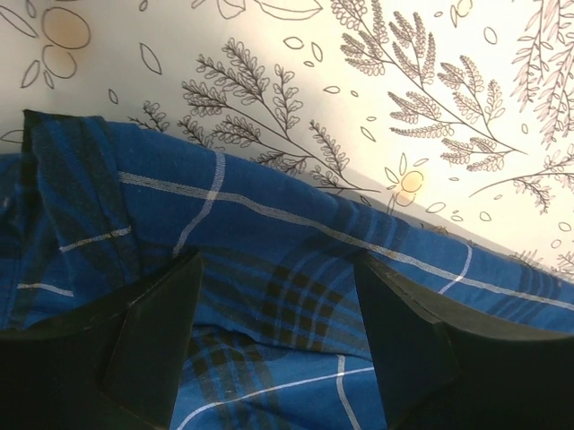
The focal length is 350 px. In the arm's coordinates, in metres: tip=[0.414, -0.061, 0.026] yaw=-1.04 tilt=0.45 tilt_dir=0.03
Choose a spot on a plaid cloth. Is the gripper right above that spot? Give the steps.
Plaid cloth: at (104, 199)
Spot straight below the gripper: (276, 258)
Offset right in the image ≈ -0.055 m
Offset up in the image ≈ 0.045 m
Image right, in the arm's axes = (cos(yaw), sin(yaw)) = (cos(-1.04), sin(-1.04)) = (0.506, -0.862)
Image up, in the arm's axes = (-sin(yaw), cos(yaw)) = (0.862, 0.506)
Move = offset right × image right + offset up × image up = -0.055 × (0.506, -0.862) + 0.045 × (0.862, 0.506) = (0.011, 0.070) m
New position = tip + move = (0.414, -0.061) + (0.011, 0.070) = (0.425, 0.009) m
Distance to move = √(0.011² + 0.070²) = 0.071 m
Lined up (within 0.02 m)? 0.071 ≥ 0.02, so no
